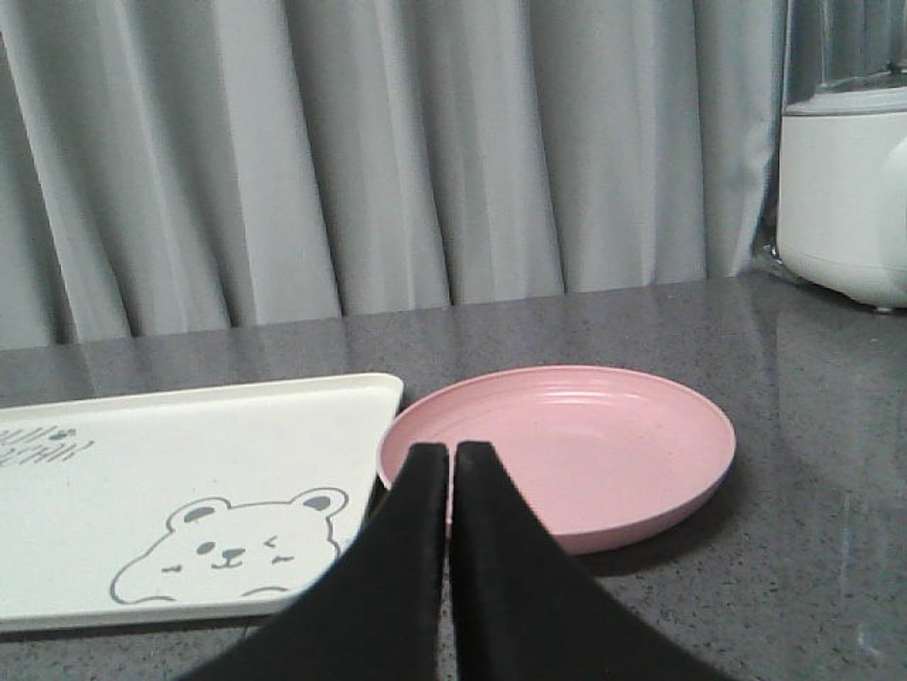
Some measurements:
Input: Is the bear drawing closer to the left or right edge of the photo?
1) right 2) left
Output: 2)
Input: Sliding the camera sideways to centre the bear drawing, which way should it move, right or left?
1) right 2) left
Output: 2)
